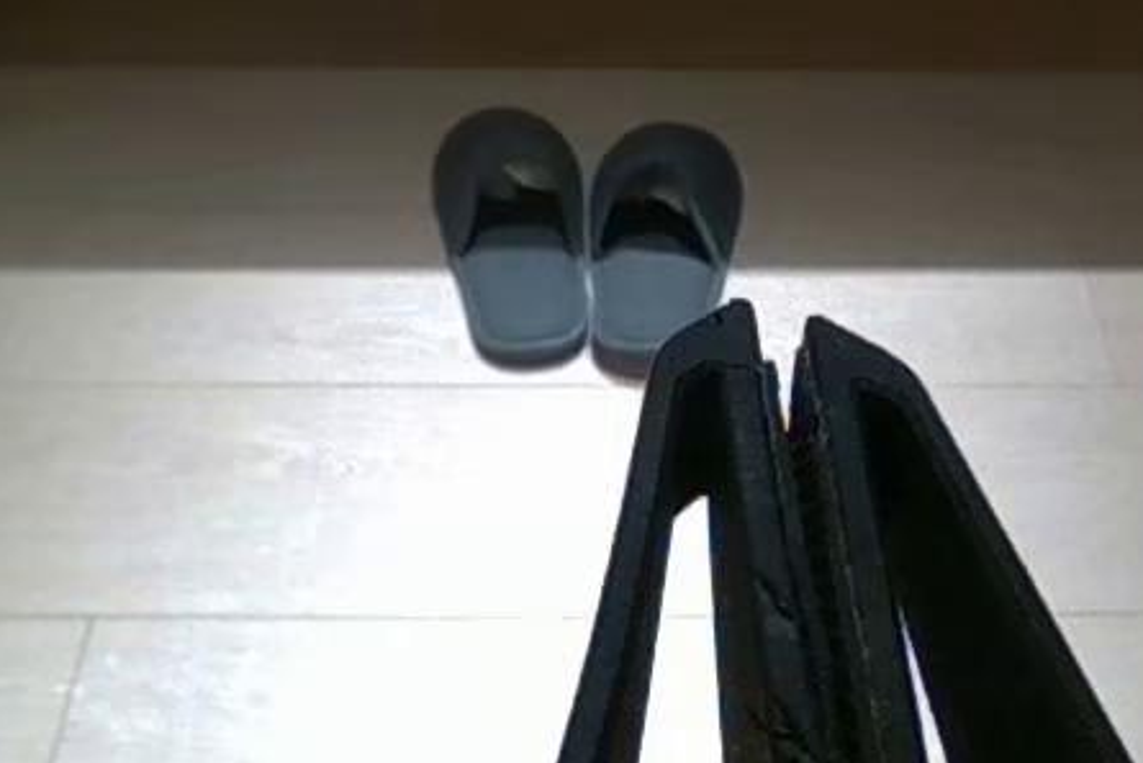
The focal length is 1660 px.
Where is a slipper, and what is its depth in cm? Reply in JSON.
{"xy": [502, 181], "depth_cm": 119.5}
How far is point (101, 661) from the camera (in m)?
0.935
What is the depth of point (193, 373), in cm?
110.9
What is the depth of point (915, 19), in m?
1.456
